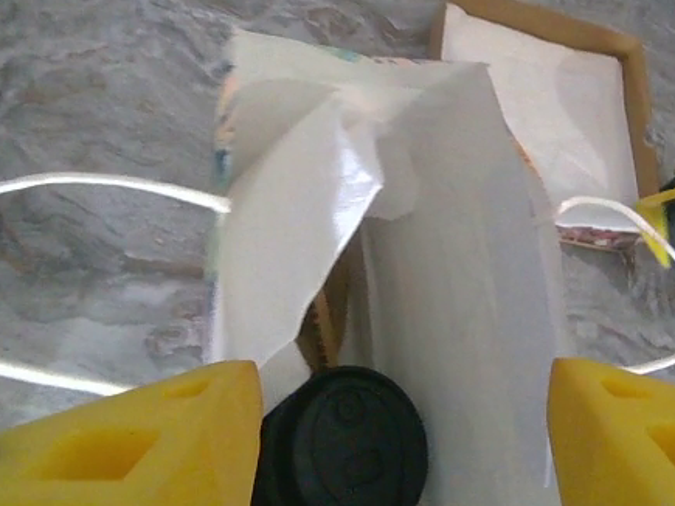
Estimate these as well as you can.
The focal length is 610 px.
Camera distance of the takeout coffee near [340, 452]? A rough figure will do. From where the picture was taken, the takeout coffee near [340, 452] is about 30 cm away.
How should I move — left/right, up/down — so the gripper aims at the takeout coffee near [340, 452]? A rough figure will do. In the plane normal to the approach direction, the tool must move to align with the takeout coffee near [340, 452] by 3 cm left and 19 cm down.
Right or left: which way to slide the gripper toward the white paper bag near [449, 259]? With the gripper as reference, the white paper bag near [449, 259] sits to the right.
how far till the fingertips are even with the white paper bag near [449, 259]
A rough figure will do. In the pointing direction, the distance still to close between the jaws and the white paper bag near [449, 259] is 20 cm.
